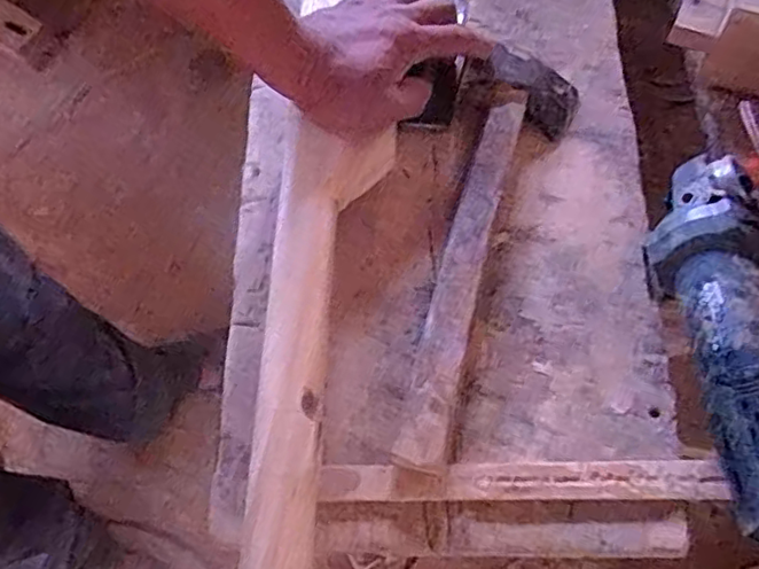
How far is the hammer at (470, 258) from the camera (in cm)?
49.4
